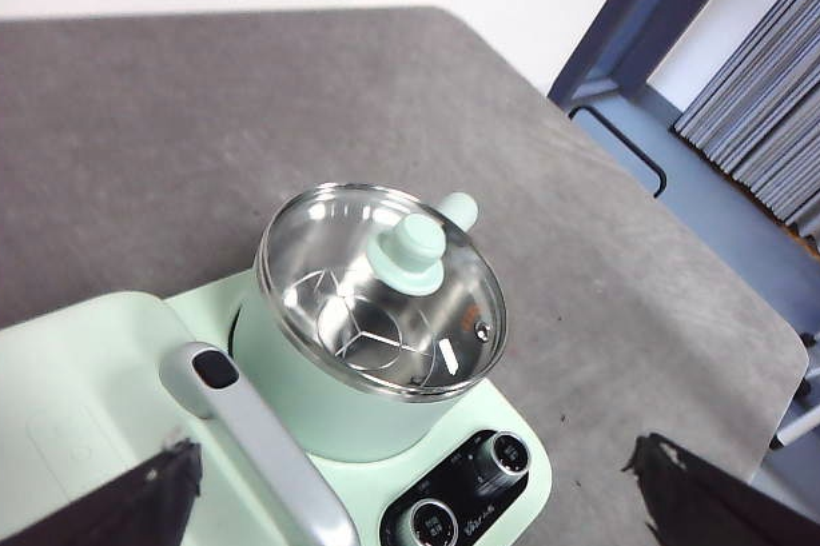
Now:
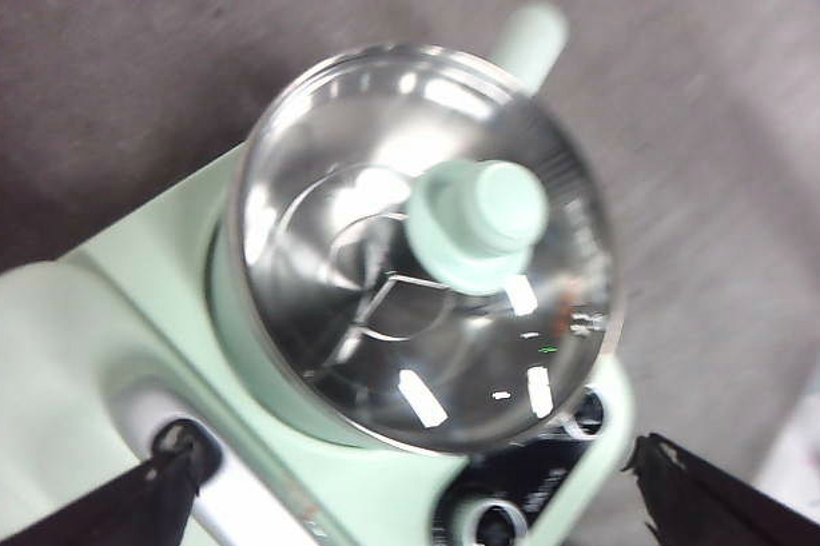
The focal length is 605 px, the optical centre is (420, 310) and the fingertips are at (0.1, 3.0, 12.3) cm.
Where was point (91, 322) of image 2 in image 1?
[160, 325]
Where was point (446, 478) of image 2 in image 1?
[395, 494]
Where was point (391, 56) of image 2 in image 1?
[358, 190]
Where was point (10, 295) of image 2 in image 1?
[111, 303]
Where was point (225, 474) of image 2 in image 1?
[237, 384]
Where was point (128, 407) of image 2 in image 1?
[180, 355]
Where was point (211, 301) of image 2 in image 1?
[232, 346]
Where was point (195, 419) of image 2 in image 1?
[222, 354]
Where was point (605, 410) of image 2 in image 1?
[528, 452]
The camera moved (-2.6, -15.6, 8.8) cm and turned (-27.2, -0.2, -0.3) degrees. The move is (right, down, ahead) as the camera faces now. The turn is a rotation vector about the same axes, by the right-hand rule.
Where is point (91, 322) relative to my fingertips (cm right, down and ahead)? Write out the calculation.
Same point in image 1: (160, 325)
Lens distortion: small
Corrected for the turn = (160, 325) rotated by (27.2, 0.2, 0.3) degrees = (135, 16)
Disparity in y = 16 - 322 = -306 px
Pixels from centre = 16 - 310 = -294 px
Depth = (focal length · move down - pixels from centre · move ahead) / disparity = (605 · (-15.6) - (-294) · 8.8) / (-306) = (-9438 - (-2587.2)) / (-306) = -6850.8 / (-306) = 22.4 cm
Right of the camera = (x - centre x) · depth / focal length = (91 - 420) · 22.4 / 605 = -12.2 cm
Down from the camera = (y - centre y) · depth / focal length = (322 - 310) · 22.4 / 605 = 0.4 cm
From the fingertips = (right, down, depth) - fingertips = (-12.2, 0.4, 22.4) - (0.1, 3.0, 12.3) = (-12.3, -2.6, 10.1) cm
If I closed now, would that point be between the fingertips? no
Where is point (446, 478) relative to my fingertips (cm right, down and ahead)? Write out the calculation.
Same point in image 1: (395, 494)
Lens distortion: small
Corrected for the turn = (395, 494) rotated by (27.2, 0.2, 0.3) degrees = (398, 200)
Disparity in y = 200 - 478 = -278 px
Pixels from centre = 200 - 310 = -110 px
Depth = (focal length · move down - pixels from centre · move ahead) / disparity = (605 · (-15.6) - (-110) · 8.8) / (-278) = (-9438 - (-968)) / (-278) = -8470 / (-278) = 30.5 cm
Right of the camera = (x - centre x) · depth / focal length = (446 - 420) · 30.5 / 605 = 1.3 cm
Down from the camera = (y - centre y) · depth / focal length = (478 - 310) · 30.5 / 605 = 8.5 cm
From the fingertips = (right, down, depth) - fingertips = (1.3, 8.5, 30.5) - (0.1, 3.0, 12.3) = (1.2, 5.5, 18.2) cm
If I closed now, would that point be between the fingertips? no
